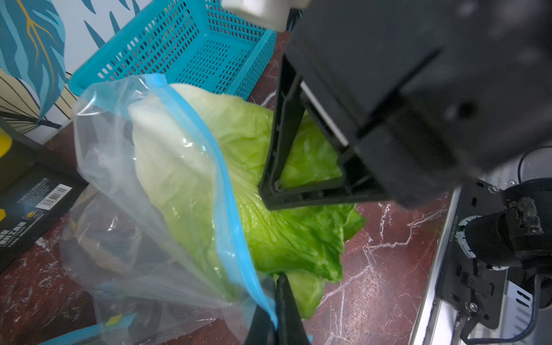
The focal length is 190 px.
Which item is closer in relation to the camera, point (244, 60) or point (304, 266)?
point (304, 266)

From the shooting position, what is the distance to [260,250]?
0.359 feet

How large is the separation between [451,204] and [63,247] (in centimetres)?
63.7

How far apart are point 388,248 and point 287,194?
0.276 m

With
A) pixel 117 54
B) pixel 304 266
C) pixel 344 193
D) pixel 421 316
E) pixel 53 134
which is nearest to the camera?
pixel 344 193

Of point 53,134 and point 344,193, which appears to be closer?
point 344,193

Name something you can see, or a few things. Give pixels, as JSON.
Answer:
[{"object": "zipper bag", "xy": [120, 179]}]

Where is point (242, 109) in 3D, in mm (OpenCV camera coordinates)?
(-20, -36, 119)

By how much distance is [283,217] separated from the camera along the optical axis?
0.371 feet

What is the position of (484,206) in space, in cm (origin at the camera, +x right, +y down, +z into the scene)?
(33.8, 5.2, 31.2)

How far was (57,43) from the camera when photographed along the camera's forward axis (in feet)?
1.233

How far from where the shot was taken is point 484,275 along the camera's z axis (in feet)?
0.892

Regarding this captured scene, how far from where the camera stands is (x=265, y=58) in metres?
0.406

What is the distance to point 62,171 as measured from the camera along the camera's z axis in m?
0.305

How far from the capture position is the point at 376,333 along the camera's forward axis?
260 mm

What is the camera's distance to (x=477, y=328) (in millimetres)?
254

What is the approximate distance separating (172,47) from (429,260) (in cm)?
62.7

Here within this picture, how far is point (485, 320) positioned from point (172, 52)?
70.4 cm
